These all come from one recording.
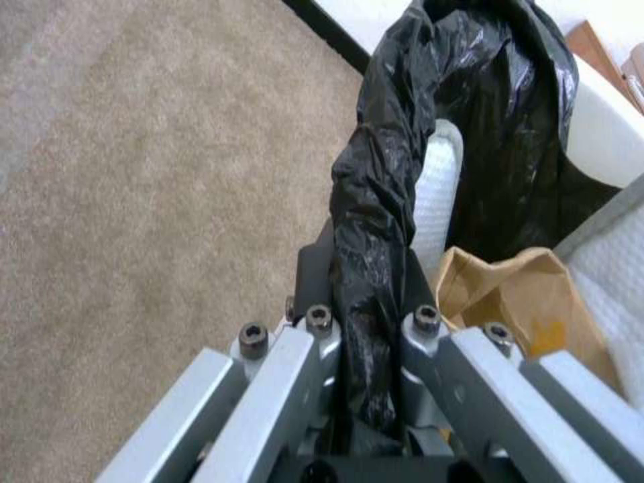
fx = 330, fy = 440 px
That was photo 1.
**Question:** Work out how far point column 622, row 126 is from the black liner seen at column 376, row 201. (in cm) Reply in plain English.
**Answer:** Around 14.4 centimeters, point to point.

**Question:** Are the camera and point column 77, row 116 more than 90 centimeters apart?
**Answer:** no

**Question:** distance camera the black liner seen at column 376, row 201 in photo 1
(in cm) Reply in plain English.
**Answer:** It's 10.8 centimeters away.

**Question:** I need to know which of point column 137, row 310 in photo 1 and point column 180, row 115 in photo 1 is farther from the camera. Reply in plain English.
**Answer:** My answer is point column 180, row 115 in photo 1.

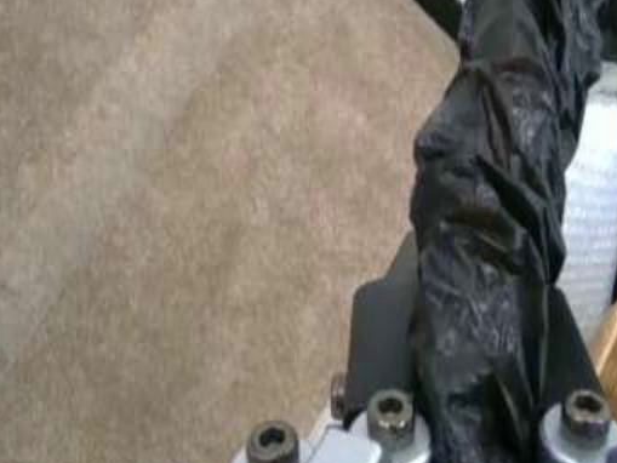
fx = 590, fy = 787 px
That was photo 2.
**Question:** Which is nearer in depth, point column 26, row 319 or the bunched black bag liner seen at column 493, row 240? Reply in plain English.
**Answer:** The bunched black bag liner seen at column 493, row 240, it seems.

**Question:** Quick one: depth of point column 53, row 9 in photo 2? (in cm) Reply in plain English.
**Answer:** Its depth is about 63.6 centimeters.

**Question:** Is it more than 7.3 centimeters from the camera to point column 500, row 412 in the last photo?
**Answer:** yes

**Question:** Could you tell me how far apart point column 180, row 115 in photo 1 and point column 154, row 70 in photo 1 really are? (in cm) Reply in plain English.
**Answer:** It's about 7.6 centimeters.

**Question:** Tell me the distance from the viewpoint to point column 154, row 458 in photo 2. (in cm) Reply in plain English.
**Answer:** 50.6 centimeters or so.

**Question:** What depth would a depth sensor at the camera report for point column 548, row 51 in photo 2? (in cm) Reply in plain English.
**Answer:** The camera is 12.6 centimeters from point column 548, row 51 in photo 2.

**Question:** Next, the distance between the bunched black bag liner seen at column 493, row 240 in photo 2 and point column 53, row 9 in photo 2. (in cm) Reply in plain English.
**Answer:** 62.3 centimeters or so.

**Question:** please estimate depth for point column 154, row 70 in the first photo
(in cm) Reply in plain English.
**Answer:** Approximately 56.5 centimeters.

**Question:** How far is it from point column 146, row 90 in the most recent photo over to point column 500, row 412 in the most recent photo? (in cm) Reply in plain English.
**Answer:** About 60.2 centimeters, straight-line.

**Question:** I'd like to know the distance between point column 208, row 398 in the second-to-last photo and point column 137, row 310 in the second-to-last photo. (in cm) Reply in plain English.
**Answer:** Approximately 42.2 centimeters.

